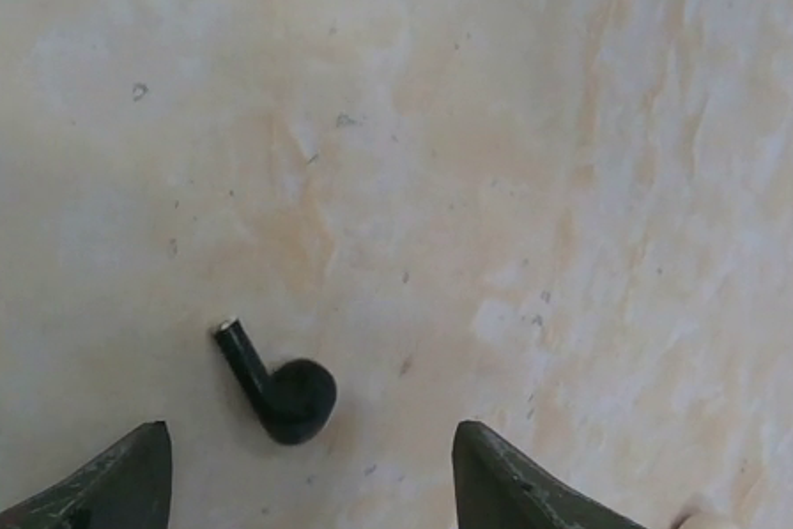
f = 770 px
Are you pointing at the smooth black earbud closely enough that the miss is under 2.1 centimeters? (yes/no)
Yes
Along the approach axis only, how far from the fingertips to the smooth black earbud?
Roughly 1.6 centimeters.
